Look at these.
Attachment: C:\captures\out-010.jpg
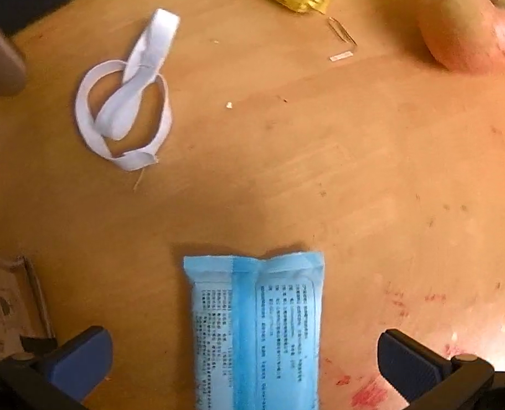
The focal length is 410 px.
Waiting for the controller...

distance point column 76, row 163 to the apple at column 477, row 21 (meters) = 0.253
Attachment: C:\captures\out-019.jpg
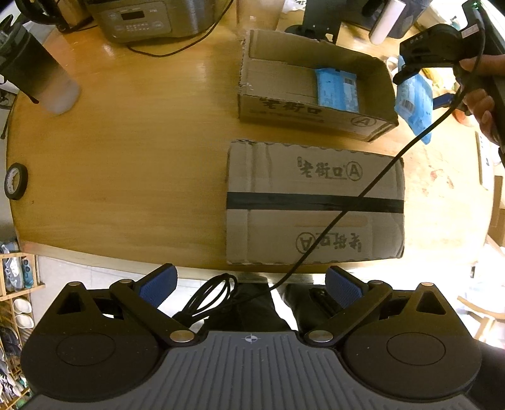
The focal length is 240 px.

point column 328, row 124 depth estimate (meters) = 0.300
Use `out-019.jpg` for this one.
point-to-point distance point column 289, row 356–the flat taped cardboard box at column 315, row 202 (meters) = 0.198
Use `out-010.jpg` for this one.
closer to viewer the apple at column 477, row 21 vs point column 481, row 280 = apple at column 477, row 21
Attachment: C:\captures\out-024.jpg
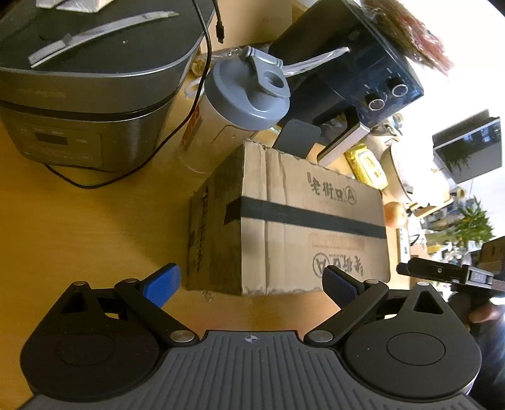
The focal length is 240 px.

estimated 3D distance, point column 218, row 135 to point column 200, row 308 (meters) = 0.218
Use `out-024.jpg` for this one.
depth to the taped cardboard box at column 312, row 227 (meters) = 0.214
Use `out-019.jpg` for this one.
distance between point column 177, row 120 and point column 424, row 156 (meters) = 0.442
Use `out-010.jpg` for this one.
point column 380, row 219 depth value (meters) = 0.228
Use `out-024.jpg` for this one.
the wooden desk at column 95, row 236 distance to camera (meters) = 0.243
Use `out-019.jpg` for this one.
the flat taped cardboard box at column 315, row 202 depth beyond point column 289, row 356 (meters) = 0.183
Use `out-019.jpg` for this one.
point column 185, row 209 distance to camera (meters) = 0.304
